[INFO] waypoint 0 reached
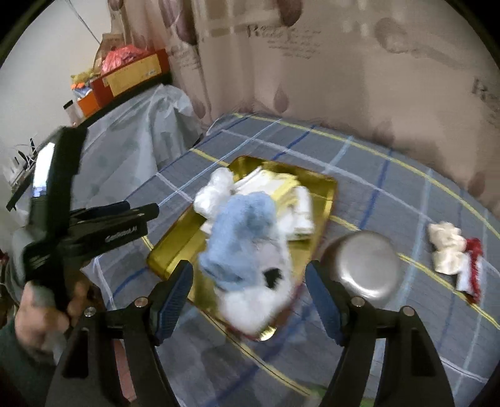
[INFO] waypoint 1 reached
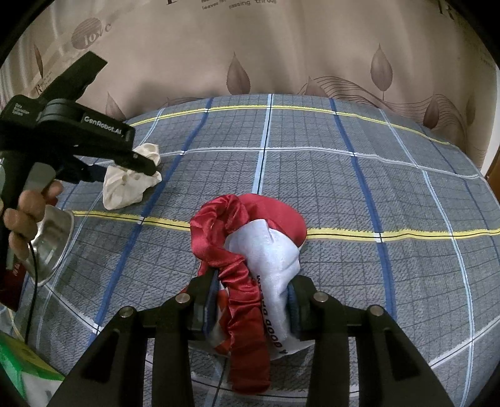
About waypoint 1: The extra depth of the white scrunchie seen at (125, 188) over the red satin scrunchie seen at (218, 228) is 0.066 m.
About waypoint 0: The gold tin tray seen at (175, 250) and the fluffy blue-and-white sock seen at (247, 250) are 0.129 m apart.
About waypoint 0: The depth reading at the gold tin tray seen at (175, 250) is 0.258 m.
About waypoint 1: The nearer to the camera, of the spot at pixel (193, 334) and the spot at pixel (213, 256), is the spot at pixel (193, 334).
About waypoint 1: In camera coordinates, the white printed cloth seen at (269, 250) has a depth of 0.096 m.
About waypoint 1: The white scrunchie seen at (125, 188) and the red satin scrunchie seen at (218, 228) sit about 0.134 m from each other.
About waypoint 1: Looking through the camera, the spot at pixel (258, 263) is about 0.094 m away.
